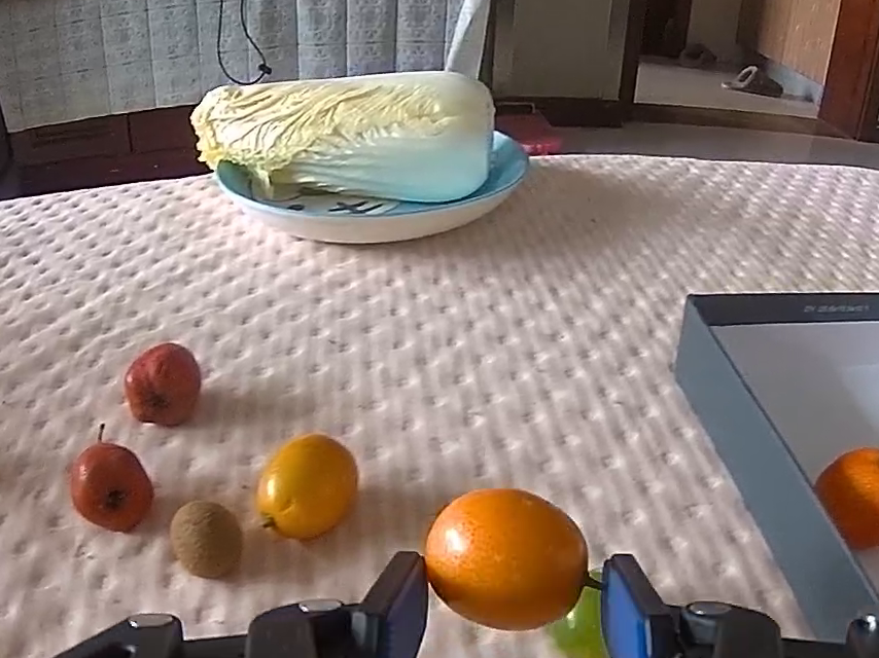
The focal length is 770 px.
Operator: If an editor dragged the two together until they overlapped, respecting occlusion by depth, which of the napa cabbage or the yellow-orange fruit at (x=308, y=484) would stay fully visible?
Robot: The yellow-orange fruit.
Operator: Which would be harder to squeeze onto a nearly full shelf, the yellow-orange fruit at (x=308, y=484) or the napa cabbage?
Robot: The napa cabbage.
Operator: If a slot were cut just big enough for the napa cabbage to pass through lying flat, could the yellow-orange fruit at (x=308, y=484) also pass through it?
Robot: Yes.
